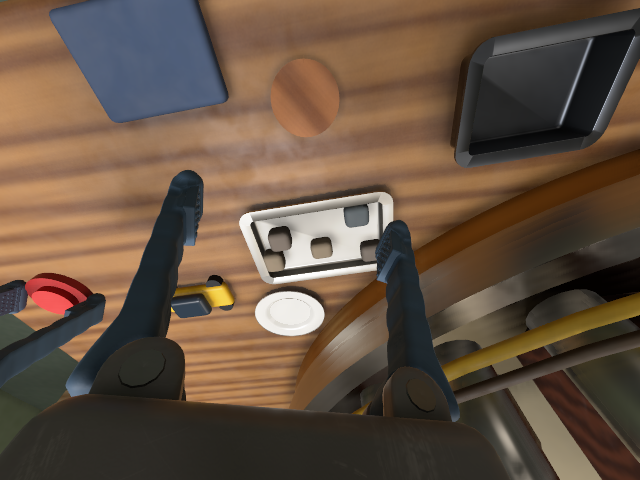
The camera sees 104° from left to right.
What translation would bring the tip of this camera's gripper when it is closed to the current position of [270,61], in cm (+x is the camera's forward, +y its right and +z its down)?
(9.5, -3.9, -17.8)

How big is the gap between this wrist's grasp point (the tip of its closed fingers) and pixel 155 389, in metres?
0.13

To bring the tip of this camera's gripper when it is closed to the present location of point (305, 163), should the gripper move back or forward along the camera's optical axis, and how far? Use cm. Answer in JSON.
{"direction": "forward", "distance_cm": 16.1}

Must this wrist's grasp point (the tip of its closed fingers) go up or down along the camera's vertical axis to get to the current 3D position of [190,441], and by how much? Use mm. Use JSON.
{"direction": "down", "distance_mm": 52}

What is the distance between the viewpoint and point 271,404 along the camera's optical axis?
0.77m

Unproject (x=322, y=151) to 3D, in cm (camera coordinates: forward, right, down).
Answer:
(32.8, 0.3, -11.7)

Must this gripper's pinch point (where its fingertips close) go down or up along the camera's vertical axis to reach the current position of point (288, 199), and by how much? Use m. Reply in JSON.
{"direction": "up", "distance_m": 0.043}

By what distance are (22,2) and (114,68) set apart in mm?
98

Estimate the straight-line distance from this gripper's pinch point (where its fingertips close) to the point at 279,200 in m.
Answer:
0.20

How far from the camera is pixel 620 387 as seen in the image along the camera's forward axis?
23.3 centimetres

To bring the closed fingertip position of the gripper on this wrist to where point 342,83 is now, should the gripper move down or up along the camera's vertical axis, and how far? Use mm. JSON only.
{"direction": "up", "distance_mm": 163}

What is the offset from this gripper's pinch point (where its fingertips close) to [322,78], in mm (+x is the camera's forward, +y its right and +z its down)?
(101, 18, -164)

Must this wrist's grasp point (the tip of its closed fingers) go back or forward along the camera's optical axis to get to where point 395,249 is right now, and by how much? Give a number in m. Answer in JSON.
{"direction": "back", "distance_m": 0.028}

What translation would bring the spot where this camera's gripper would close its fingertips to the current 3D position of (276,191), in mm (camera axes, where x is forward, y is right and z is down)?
(183, -48, -54)

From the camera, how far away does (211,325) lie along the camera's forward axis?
533 mm

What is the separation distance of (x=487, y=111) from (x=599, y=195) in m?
0.16

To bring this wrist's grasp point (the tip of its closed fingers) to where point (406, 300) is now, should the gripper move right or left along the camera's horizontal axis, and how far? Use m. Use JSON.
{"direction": "right", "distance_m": 0.055}

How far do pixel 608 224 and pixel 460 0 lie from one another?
27.9cm

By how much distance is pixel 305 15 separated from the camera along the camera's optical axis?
250 millimetres

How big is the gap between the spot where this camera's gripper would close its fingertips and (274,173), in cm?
19.0
